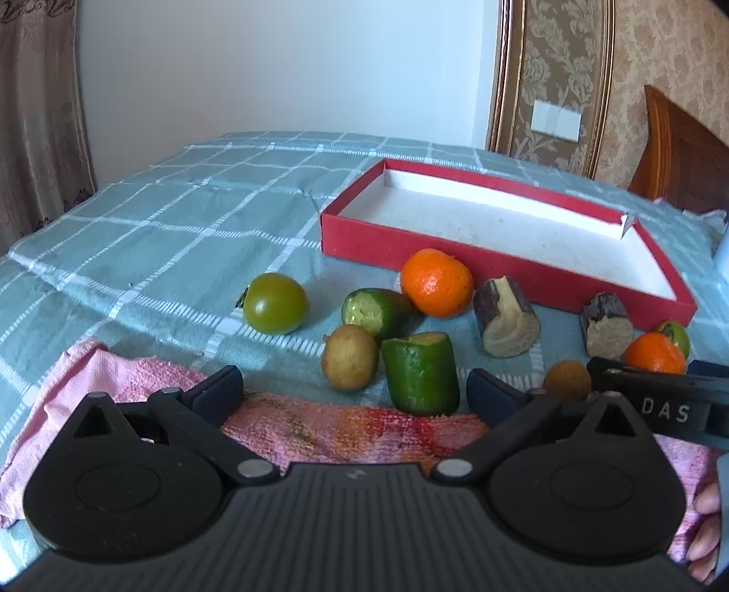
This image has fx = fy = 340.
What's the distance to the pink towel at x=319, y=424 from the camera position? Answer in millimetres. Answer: 123 millimetres
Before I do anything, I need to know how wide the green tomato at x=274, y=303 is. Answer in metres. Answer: 0.035 metres
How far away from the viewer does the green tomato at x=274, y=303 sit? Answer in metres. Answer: 0.171 metres
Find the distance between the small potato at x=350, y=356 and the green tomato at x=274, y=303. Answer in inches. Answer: 2.0 inches
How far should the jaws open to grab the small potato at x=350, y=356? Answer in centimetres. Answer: 2.5 centimetres
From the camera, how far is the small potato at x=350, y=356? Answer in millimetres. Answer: 144 millimetres
